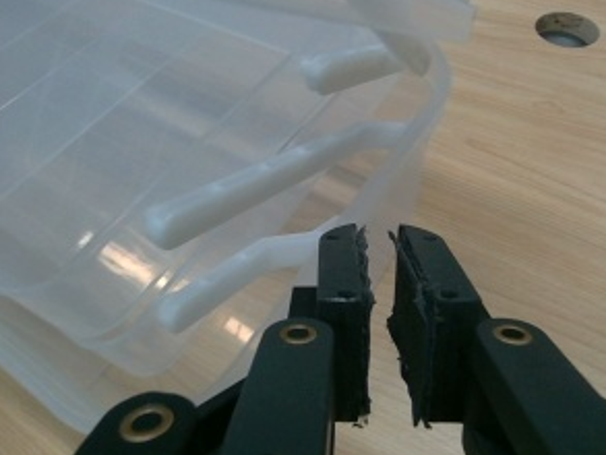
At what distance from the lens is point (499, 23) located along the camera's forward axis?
36.0 centimetres

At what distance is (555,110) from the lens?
11.78 inches

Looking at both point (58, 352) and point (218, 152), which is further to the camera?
point (218, 152)

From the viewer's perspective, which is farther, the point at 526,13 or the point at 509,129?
the point at 526,13

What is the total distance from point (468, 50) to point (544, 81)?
0.06m

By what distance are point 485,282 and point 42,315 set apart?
0.23 metres

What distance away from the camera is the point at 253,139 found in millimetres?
267

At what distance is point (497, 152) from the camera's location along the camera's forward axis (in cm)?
28.3

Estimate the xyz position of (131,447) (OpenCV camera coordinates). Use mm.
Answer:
(-20, 25, 53)

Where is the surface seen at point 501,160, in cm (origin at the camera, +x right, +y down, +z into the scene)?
(12.8, -4.3, 27.9)

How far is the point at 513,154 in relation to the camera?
0.28 meters

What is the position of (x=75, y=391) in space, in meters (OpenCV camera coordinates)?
(-0.104, 0.076, 0.213)

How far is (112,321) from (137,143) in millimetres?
108

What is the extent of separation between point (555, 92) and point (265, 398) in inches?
13.20

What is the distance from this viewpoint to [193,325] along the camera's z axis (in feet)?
0.72

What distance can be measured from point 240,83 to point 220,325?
0.15 metres

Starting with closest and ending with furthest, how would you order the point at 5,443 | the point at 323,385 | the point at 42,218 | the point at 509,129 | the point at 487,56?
the point at 323,385
the point at 5,443
the point at 42,218
the point at 509,129
the point at 487,56

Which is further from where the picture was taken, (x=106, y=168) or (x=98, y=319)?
(x=106, y=168)

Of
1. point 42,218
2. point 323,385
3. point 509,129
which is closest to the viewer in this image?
point 323,385

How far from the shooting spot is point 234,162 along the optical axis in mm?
260

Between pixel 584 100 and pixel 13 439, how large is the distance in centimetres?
39.1

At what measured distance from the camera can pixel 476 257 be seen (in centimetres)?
24.2

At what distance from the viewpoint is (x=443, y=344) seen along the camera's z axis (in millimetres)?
76
